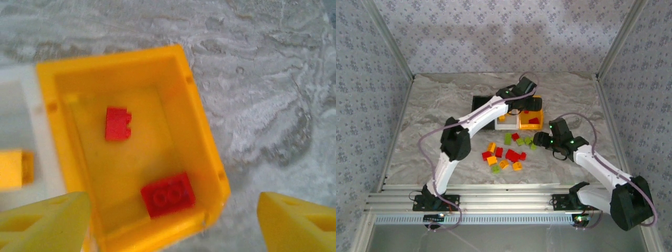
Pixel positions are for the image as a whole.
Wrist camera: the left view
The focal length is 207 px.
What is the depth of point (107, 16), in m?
0.25
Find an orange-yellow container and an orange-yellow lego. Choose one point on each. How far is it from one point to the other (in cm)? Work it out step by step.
Orange-yellow container: at (196, 142), depth ≈ 19.0 cm
Orange-yellow lego: at (16, 168), depth ≈ 17.2 cm
Difference across the image ≈ 15.5 cm
Depth difference = 19.0 − 17.2 = 1.8 cm
Total distance = √(difference across the image² + depth difference²) = √(15.5² + 1.8²) = 15.6 cm
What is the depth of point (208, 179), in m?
0.19
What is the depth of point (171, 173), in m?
0.24
